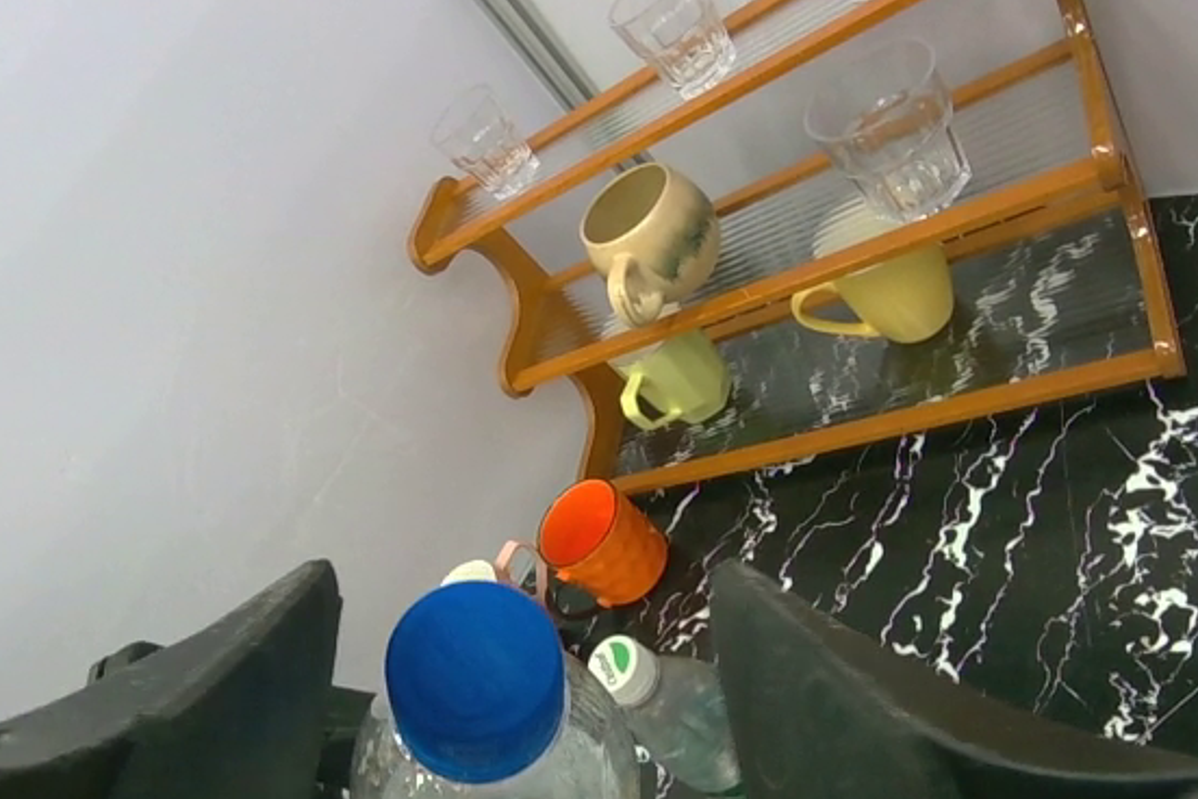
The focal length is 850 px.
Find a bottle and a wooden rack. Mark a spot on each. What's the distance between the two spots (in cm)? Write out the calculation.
Bottle: at (491, 771), depth ≈ 13.8 cm
Wooden rack: at (1090, 181), depth ≈ 48.9 cm
Difference in the image plane ≈ 39.9 cm
Depth difference = 48.9 - 13.8 = 35.1 cm
Straight-line distance = sqrt(difference in the image plane^2 + depth difference^2) = sqrt(39.9^2 + 35.1^2) = 53.1 cm
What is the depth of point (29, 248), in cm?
64.7
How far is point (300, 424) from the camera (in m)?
0.788
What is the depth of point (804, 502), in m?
0.697
